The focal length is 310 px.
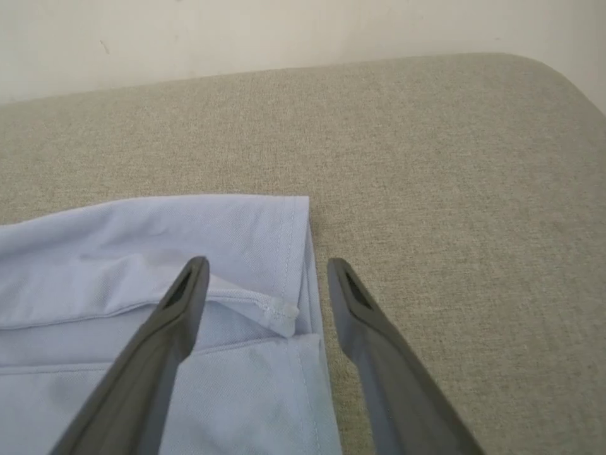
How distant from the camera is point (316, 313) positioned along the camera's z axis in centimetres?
18.1

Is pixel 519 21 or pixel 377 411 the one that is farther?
pixel 519 21

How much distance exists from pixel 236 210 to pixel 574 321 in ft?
0.672

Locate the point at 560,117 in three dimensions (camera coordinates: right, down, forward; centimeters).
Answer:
(22.7, -9.7, 29.0)

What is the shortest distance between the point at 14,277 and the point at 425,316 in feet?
0.859

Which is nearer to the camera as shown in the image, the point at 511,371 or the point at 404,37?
the point at 511,371

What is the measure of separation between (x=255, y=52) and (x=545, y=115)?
1.171 feet

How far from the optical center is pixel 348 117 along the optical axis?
28.4 cm

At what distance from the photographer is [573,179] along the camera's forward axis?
24.5 cm

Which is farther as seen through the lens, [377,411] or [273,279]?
[273,279]

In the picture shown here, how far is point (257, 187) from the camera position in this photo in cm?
23.4

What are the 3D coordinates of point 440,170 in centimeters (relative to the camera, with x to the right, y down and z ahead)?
(10.2, -4.3, 24.5)

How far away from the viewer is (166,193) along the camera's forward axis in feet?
0.760

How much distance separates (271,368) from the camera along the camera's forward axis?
0.162m

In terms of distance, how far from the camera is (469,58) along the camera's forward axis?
0.358 m

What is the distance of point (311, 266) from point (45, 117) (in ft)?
1.115

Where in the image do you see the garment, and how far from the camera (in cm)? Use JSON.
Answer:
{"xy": [55, 265], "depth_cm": 19.0}

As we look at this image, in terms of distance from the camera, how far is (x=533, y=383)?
167 mm
